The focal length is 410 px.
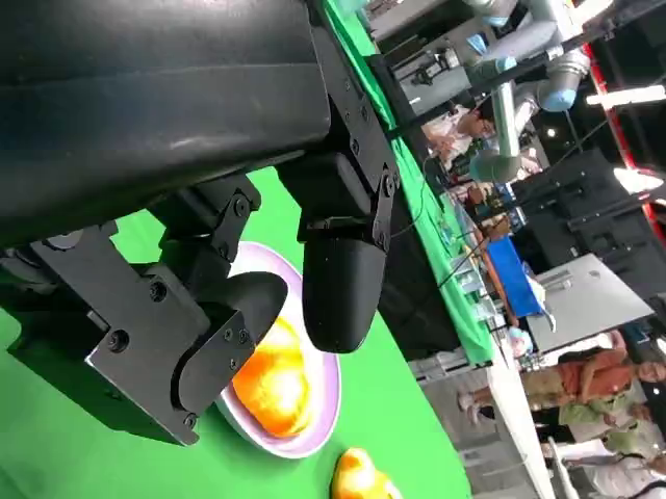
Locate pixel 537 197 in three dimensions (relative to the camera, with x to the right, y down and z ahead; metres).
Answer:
(1.223, -0.335, 2.511)

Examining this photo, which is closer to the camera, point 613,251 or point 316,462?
point 316,462

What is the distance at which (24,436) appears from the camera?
0.615 ft

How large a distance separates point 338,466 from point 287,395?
13.4cm

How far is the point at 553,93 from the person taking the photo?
170.5 centimetres

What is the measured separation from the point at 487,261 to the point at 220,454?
3.451 feet

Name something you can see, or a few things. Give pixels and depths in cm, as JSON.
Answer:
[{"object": "plate", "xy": [314, 430], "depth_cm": 36.5}, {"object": "loose roll", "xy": [359, 477], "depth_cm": 38.5}]

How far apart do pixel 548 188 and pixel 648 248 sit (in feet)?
2.031

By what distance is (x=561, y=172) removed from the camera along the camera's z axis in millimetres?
2483

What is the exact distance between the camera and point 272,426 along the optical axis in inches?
12.30

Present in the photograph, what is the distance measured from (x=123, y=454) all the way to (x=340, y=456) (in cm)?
24.3

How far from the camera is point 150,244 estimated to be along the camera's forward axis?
304 mm

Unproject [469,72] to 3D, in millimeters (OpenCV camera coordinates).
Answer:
(459, -630, 1427)

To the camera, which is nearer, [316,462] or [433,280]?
[316,462]

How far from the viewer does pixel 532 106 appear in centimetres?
179.3

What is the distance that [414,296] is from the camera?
3.731 ft

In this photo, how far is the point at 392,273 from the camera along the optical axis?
111.3 centimetres

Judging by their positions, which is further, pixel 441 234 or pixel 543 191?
pixel 543 191
